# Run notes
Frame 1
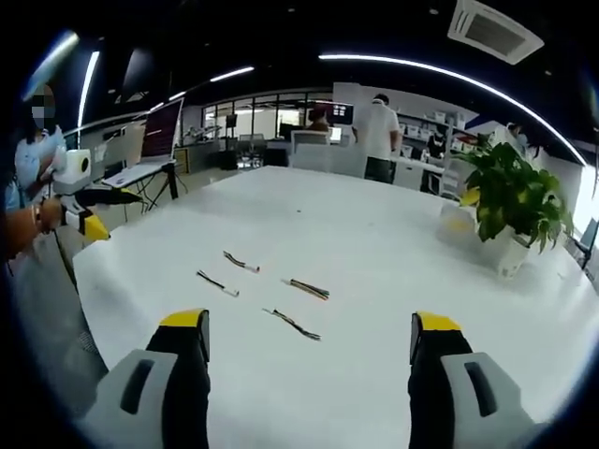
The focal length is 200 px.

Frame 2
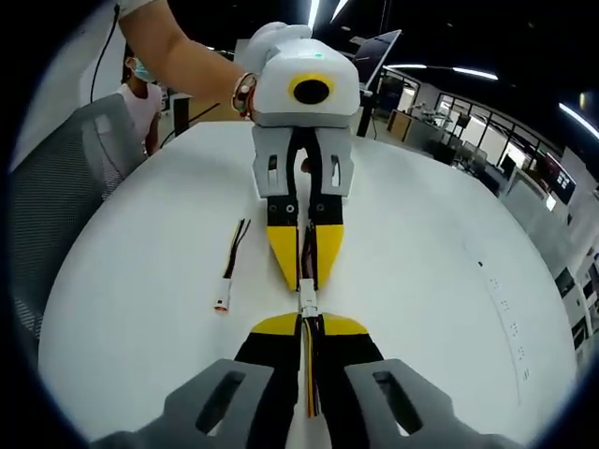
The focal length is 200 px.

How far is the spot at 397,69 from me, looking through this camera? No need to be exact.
416 centimetres
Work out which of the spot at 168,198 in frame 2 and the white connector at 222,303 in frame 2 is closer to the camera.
The white connector at 222,303 in frame 2
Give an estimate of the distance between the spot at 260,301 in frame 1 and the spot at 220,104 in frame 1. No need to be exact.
717 centimetres
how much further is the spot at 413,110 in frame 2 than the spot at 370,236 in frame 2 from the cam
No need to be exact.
388 centimetres
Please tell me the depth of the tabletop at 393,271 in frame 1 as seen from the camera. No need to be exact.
35 centimetres
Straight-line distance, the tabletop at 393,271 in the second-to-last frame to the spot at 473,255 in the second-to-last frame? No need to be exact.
30 centimetres
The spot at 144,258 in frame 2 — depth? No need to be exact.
14 centimetres
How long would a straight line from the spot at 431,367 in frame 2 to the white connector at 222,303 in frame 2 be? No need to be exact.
18 centimetres
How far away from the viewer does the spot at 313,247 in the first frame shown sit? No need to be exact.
42 centimetres
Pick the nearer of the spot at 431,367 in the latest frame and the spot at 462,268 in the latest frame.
The spot at 431,367 in the latest frame
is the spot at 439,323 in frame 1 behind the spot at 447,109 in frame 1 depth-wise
Nope
